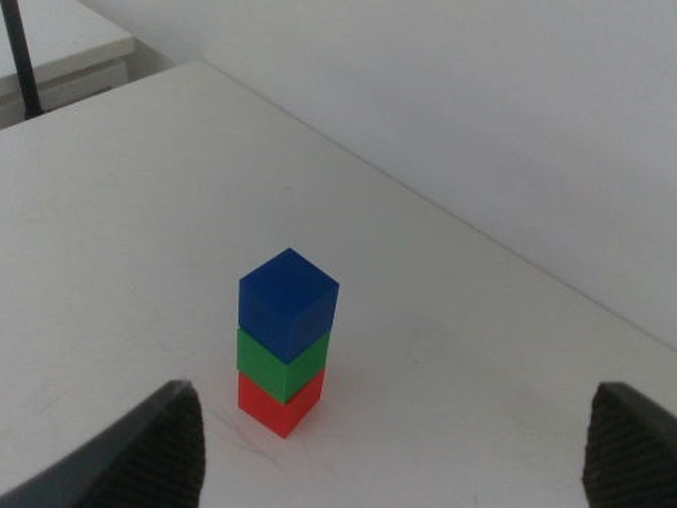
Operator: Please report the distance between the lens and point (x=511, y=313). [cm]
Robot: The camera sees point (x=511, y=313) at a depth of 64.8 cm.
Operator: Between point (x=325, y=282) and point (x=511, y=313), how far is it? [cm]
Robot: Point (x=325, y=282) lies at a distance from point (x=511, y=313) of about 28.1 cm.
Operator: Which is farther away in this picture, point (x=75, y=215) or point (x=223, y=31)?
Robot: Of point (x=75, y=215) and point (x=223, y=31), the one farther from the camera is point (x=223, y=31).
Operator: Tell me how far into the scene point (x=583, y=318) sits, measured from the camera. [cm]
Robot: From the lens, point (x=583, y=318) is about 65.7 cm away.
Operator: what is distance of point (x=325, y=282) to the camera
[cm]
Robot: By my estimate, point (x=325, y=282) is 44.2 cm from the camera.
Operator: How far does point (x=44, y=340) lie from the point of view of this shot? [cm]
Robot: Seen from the camera, point (x=44, y=340) lies at a depth of 56.5 cm.
